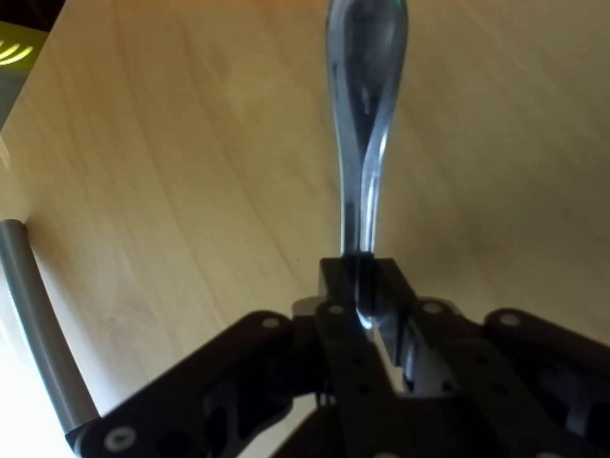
Input: Say how far the spot at pixel <389, 243> is from the butter knife at <366, 89>. Report lengths in cm. Roughly is fine.
Output: 6 cm
Input: The spot at pixel <387, 380> is how far from the spot at pixel <295, 24>? Report lengths in cm. Roughly is fine.
Output: 16 cm
Input: Of the spot at pixel <295, 24> and the butter knife at <366, 89>, which lies nearer to the camera?
Output: The butter knife at <366, 89>
Input: Less than 10 cm from the camera: is that where the spot at pixel <328, 231> is? Answer yes or no.
Output: No
Input: I'm wondering how far the spot at pixel <328, 231> is from the spot at pixel <250, 260>. Report lengths in cm. Roughly is fine.
Output: 5 cm
